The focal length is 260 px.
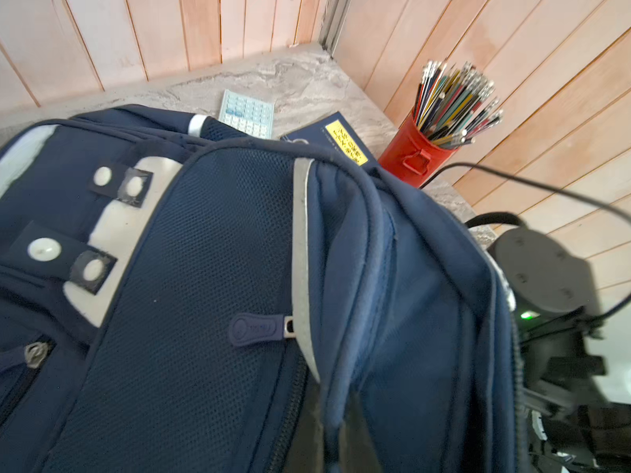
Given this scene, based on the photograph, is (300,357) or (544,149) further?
(544,149)

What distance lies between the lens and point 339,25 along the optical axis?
0.61 m

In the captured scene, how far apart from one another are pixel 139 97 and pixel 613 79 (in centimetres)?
71.0

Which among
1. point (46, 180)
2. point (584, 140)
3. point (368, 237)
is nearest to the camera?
point (368, 237)

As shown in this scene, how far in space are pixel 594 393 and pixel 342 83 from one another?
597 mm

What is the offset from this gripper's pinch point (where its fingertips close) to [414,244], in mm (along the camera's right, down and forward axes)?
(37, -50, 16)

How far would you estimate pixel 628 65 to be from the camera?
36.7cm

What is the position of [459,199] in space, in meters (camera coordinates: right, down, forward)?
(0.305, -0.073, 0.544)

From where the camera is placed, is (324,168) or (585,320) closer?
(324,168)

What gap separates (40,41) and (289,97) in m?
0.32

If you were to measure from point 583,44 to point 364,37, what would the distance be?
1.294 ft

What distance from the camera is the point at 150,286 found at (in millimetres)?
138

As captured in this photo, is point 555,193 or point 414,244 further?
point 555,193

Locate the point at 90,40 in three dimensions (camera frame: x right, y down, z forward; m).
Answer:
(-0.290, -0.238, 0.369)

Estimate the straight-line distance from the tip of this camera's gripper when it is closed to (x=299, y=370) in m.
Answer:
0.01

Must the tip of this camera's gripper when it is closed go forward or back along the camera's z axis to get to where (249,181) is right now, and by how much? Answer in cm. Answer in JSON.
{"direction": "forward", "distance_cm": 5.7}

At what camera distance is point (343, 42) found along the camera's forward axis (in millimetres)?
642

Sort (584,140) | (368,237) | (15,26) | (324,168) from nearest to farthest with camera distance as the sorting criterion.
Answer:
(368,237)
(324,168)
(15,26)
(584,140)

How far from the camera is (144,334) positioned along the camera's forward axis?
128mm

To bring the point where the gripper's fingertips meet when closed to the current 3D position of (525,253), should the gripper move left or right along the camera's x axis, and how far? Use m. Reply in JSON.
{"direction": "right", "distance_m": 0.137}

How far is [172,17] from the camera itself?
1.359ft

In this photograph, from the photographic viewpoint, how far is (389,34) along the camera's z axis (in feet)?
1.86

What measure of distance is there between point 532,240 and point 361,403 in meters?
0.17

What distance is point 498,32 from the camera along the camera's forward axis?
1.470 feet

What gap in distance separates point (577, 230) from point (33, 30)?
0.89 meters

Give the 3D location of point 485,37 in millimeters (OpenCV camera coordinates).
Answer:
(305, -331, 464)

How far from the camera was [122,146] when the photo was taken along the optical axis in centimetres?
20.4
